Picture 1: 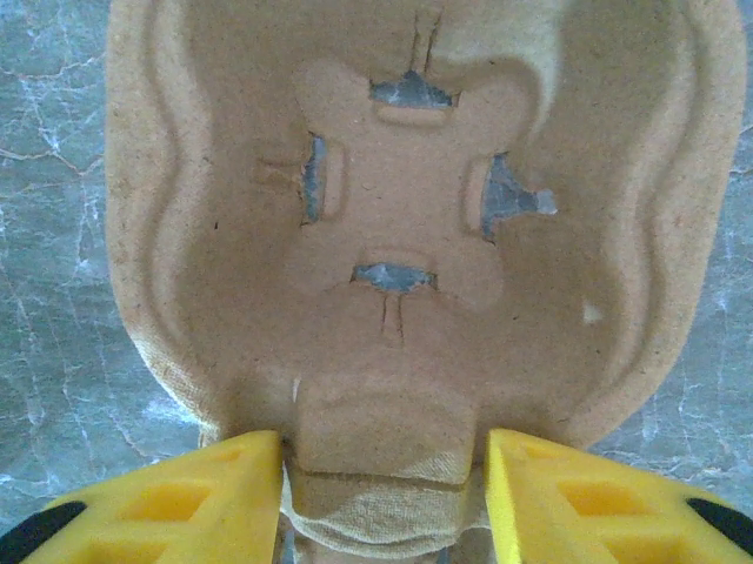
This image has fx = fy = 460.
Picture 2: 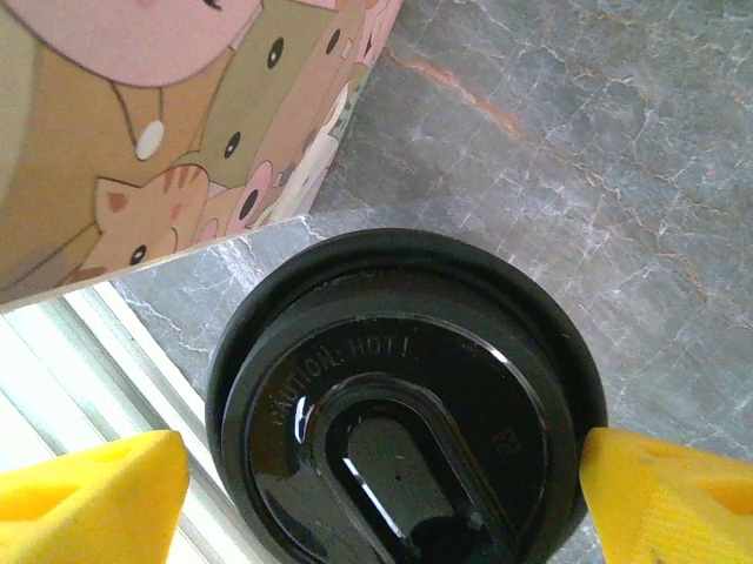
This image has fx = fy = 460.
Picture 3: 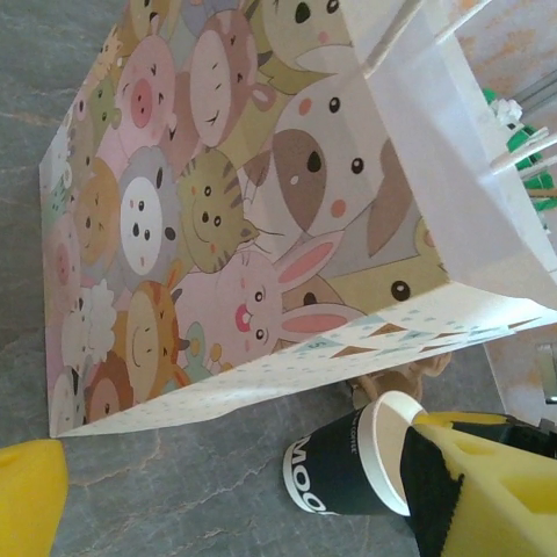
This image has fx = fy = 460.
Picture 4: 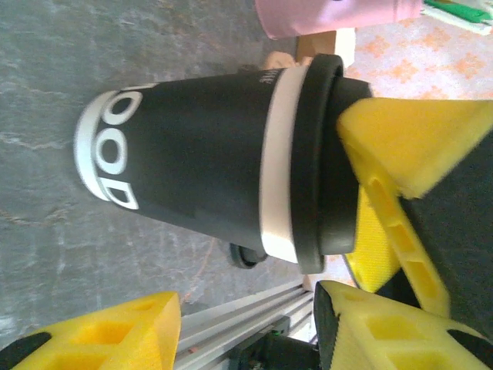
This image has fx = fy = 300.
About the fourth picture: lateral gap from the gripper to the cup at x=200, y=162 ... left: 0.017 m
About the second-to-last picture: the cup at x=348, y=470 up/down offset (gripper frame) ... down: 0.192 m
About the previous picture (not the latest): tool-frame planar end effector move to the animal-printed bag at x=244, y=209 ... right: 0.004 m / up: 0.022 m
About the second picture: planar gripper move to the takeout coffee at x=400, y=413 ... right: 0.003 m / up: 0.011 m
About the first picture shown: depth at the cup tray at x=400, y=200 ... 0.118 m
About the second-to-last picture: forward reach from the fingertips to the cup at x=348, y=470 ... 0.165 m
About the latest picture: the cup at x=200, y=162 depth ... 0.110 m
